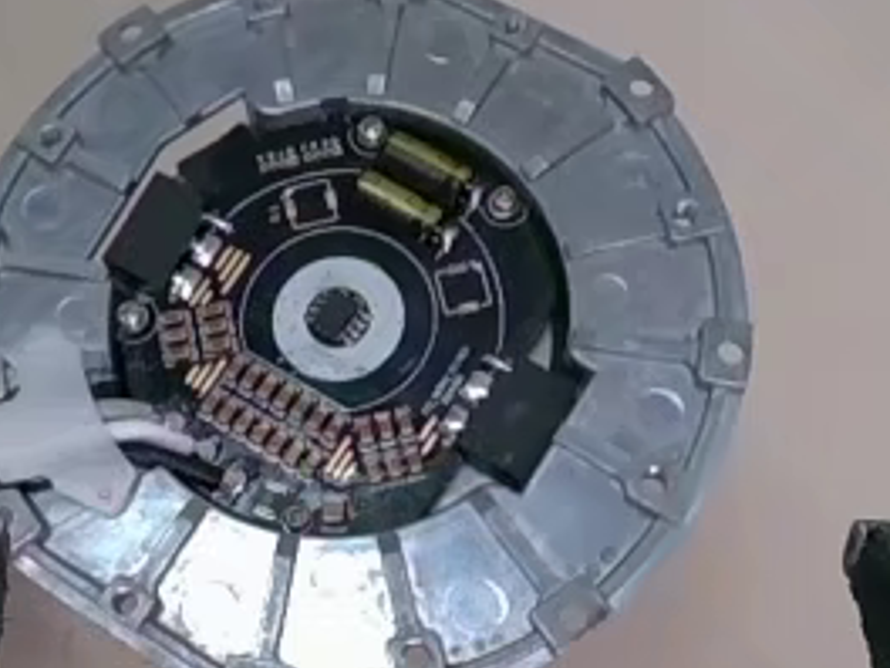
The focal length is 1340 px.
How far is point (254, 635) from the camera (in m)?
0.140
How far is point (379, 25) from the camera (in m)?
0.164
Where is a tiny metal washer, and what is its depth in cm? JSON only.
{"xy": [439, 301], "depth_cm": 15.6}
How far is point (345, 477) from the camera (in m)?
0.150
